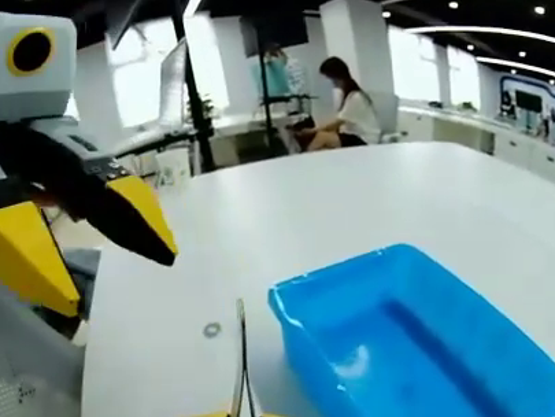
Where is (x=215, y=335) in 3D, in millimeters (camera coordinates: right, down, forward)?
(-48, 98, 206)

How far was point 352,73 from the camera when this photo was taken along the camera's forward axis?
3.662 m

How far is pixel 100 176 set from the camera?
4.60 inches

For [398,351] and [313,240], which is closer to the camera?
[398,351]

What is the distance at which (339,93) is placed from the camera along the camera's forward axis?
80.13 inches

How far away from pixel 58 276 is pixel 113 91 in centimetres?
445.1

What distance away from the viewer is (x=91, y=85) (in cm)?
330.5

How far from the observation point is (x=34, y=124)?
0.392 ft

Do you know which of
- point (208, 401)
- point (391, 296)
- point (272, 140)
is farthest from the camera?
point (272, 140)

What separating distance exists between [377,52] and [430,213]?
4116 millimetres

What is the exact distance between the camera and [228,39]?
12.877 ft

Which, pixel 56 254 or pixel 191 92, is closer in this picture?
pixel 56 254

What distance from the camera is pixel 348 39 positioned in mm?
3445

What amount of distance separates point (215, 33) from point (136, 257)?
4.538 m

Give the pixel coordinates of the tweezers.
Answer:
(241, 362)

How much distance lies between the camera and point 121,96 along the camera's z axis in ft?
11.626

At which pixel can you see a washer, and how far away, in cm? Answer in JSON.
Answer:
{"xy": [213, 329], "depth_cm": 21.2}

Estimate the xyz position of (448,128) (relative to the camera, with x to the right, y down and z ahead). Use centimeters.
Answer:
(186.2, -97.3, 269.4)

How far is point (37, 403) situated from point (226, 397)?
148mm
